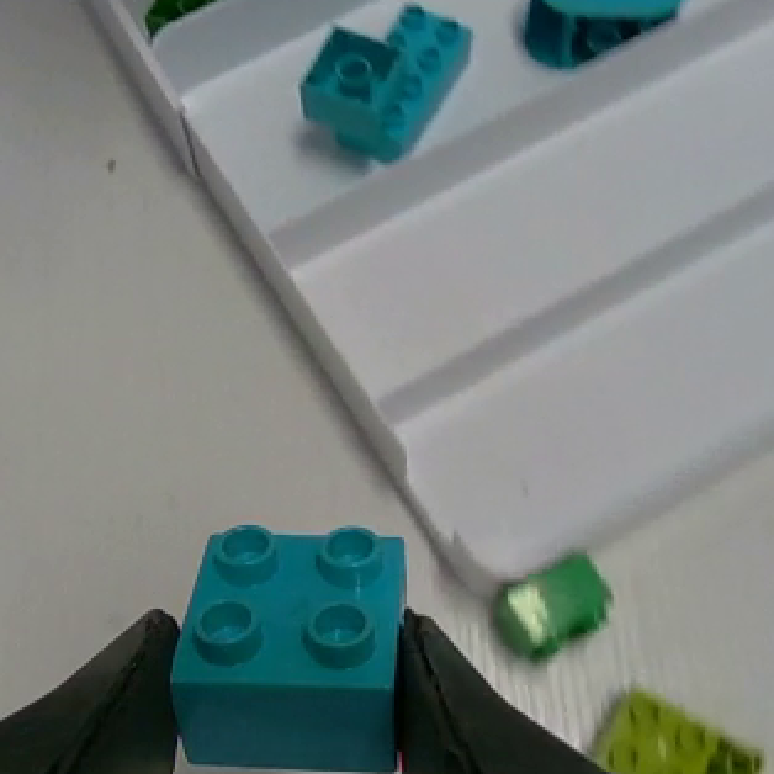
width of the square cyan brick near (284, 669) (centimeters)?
3.1
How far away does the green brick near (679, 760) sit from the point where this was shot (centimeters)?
30.9
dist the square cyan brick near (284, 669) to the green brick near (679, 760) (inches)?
8.6
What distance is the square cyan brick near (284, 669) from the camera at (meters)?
0.133
